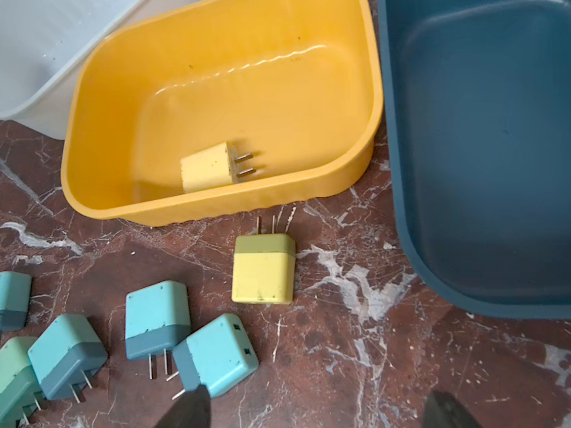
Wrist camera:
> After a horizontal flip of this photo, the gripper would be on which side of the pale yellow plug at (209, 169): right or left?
left
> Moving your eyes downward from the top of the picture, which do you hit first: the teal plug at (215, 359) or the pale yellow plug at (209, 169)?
the pale yellow plug
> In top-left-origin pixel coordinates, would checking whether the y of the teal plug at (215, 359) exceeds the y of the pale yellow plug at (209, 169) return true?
yes
